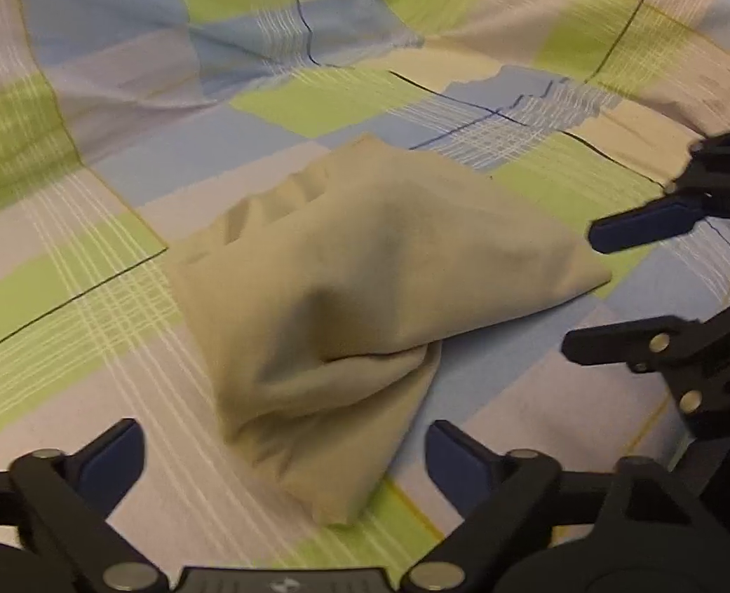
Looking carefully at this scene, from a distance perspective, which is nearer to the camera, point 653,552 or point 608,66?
point 653,552

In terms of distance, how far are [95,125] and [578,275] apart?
429mm

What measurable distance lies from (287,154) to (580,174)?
9.38 inches

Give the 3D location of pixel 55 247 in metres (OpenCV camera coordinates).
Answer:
(-0.224, -0.037, 0.333)

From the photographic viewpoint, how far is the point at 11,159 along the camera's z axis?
1.245 ft

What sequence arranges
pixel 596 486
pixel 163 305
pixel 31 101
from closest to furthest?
pixel 596 486
pixel 163 305
pixel 31 101

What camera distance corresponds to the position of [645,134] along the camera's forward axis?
43.9 cm

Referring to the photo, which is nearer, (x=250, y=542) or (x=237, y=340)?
(x=237, y=340)

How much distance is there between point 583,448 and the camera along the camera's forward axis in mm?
218

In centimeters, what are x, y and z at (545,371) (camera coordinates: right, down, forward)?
(9.0, 3.6, 24.6)

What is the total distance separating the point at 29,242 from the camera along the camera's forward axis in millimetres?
339

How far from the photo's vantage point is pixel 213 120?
48.0 cm

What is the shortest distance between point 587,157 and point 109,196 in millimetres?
394

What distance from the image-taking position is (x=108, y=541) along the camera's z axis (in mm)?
63

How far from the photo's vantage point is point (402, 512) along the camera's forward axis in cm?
19.4

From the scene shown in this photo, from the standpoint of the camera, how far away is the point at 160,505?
0.192 m

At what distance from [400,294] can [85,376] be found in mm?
166

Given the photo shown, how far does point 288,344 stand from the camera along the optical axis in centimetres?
17.0

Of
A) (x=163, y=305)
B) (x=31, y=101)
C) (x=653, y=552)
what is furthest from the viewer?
(x=31, y=101)

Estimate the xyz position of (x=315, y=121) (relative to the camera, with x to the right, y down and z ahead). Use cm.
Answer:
(-4.3, -16.1, 46.4)

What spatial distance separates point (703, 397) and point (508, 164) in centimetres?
28.0

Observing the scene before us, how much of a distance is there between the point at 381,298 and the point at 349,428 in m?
0.052
